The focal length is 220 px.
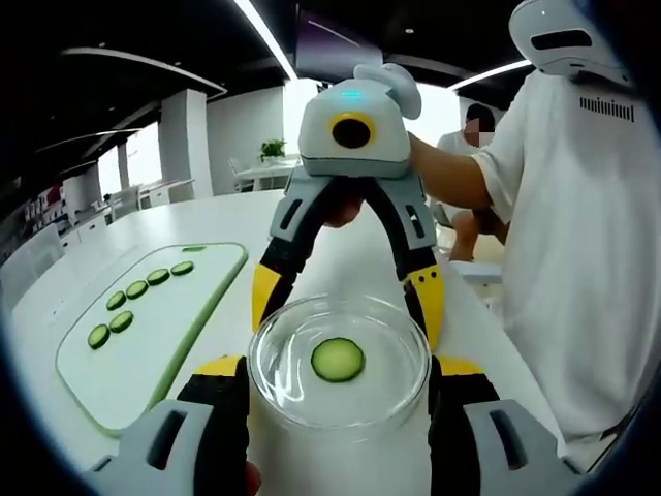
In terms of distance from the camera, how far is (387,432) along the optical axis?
81mm

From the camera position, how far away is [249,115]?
3.86 m

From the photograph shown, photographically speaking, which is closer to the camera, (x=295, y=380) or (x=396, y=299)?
(x=295, y=380)

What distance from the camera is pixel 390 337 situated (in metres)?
0.14

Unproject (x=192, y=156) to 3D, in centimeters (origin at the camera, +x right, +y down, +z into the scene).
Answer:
(-270.2, -177.5, 313.9)

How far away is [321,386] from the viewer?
4.30 inches

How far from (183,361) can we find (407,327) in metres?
0.16

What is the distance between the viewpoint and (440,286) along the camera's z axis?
0.13m

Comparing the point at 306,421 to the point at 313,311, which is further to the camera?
the point at 313,311

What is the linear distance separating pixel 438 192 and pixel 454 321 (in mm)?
187

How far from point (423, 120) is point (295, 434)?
17.058ft

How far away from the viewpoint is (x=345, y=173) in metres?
0.15

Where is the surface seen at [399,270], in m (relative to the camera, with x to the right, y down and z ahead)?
(0.043, 0.013, 0.149)

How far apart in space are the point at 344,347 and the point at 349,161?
12.3 cm

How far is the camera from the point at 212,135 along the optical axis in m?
3.96

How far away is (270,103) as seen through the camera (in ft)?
12.42

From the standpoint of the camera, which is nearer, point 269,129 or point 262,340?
point 262,340

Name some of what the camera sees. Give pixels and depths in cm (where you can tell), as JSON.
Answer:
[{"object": "clear round glass petri dish", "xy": [339, 362]}, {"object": "white table", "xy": [207, 222], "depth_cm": 41.2}]
